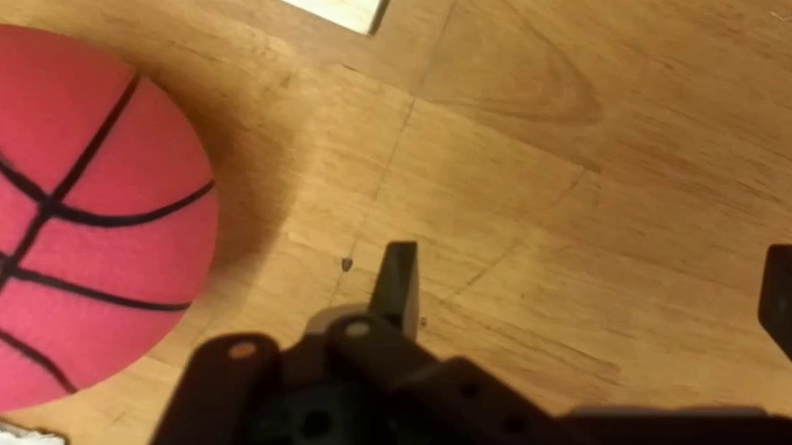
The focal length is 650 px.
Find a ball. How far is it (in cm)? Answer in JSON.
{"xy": [47, 227], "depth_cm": 16.0}
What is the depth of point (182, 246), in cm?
19.2
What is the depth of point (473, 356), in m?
0.286
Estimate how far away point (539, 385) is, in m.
0.291
